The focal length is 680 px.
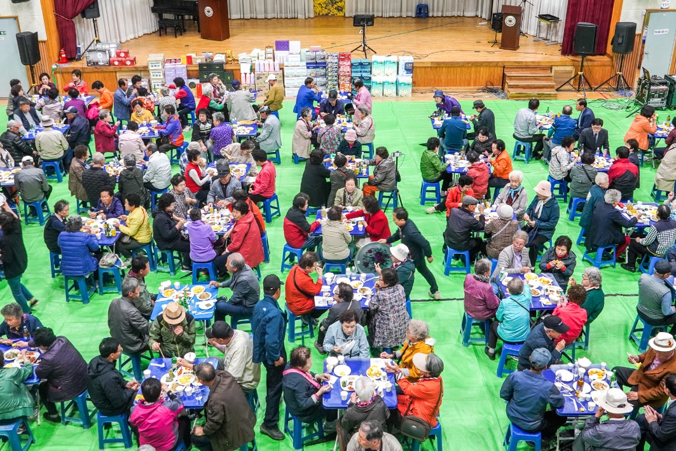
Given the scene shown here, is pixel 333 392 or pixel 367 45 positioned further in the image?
pixel 367 45

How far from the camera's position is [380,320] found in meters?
7.91

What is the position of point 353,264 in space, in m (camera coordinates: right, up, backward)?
(0.22, -0.54, -9.49)

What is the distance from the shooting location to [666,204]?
32.2 feet

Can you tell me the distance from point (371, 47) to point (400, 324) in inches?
542

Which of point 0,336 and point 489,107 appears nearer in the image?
point 0,336

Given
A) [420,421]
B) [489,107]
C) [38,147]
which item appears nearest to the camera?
[420,421]

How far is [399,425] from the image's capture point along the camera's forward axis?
702 cm

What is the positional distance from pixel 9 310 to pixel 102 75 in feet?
38.8

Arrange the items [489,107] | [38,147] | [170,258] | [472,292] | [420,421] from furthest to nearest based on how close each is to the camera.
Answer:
[489,107] > [38,147] > [170,258] > [472,292] > [420,421]

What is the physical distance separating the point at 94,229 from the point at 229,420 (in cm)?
427

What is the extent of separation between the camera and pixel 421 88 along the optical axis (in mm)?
18733

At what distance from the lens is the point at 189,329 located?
302 inches

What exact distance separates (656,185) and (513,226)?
4.03 metres

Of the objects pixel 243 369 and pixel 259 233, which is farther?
pixel 259 233

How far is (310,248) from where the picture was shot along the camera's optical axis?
9718 mm

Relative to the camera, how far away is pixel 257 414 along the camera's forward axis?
25.8 feet

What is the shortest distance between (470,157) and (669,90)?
8.37 meters

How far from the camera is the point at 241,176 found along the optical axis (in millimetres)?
11196

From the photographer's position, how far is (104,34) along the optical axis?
19603mm

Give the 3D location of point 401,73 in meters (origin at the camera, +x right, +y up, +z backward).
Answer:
(1.69, 4.05, -17.97)

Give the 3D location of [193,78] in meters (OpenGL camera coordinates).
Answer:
(-3.77, 3.82, -17.56)

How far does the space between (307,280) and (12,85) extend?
892 cm
